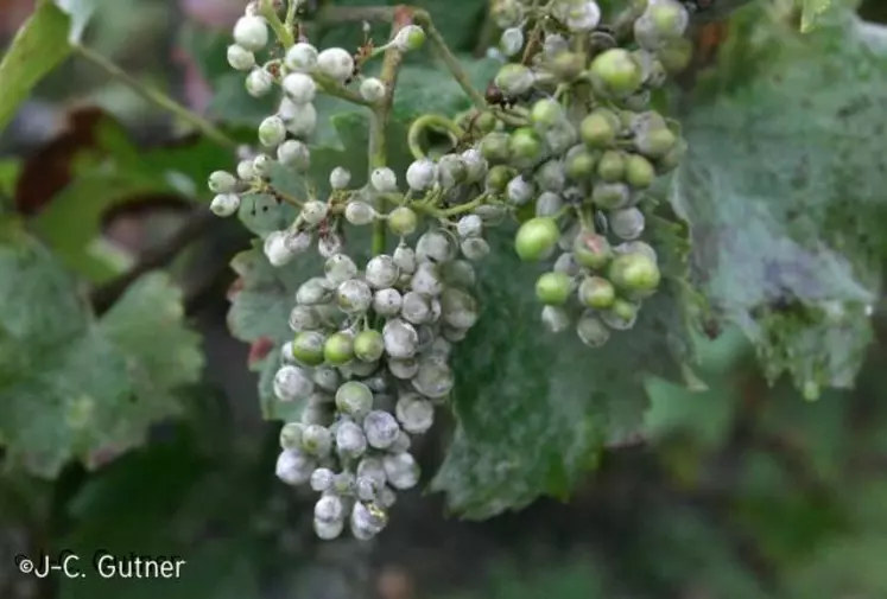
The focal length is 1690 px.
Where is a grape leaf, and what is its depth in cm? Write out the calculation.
Position in the image: (550, 386)
Opposite edges: (448, 504), (685, 231)
Apparent size = √((685 - 448)² + (504 - 231)²) = 362 px
Physical size ≈ 9.7 cm
Distance from the camera = focal length · physical size / apparent size = 1690 · 9.7 / 362 = 45.3 cm
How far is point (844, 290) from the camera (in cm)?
46.9
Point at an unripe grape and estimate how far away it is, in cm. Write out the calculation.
Position in the image: (616, 72)
Opposite edges: (595, 58), (639, 87)
Apparent size = √((639 - 595)² + (87 - 58)²) = 53 px
Physical size ≈ 1.1 cm
Distance from the camera = focal length · physical size / apparent size = 1690 · 1.1 / 53 = 35.1 cm
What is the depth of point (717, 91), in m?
0.488
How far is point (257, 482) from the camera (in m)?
0.616
